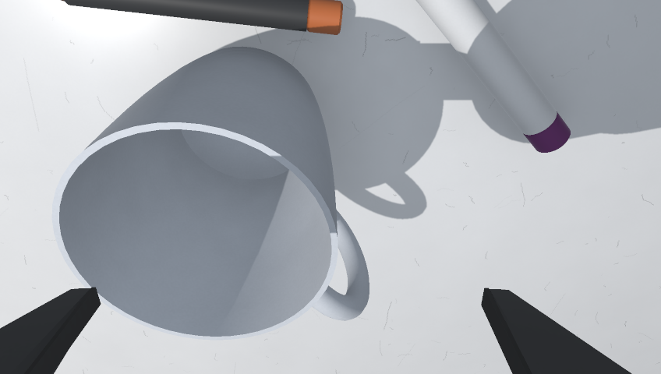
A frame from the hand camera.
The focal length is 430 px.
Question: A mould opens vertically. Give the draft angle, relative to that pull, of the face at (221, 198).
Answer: 7 deg

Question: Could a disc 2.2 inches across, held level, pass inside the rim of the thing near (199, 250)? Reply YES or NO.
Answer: YES

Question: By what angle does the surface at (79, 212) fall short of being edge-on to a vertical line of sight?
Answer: 0 deg

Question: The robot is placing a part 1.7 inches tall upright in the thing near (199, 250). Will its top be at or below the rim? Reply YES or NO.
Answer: YES

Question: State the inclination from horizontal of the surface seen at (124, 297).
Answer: 90 deg

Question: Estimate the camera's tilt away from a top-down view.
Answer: 33 deg

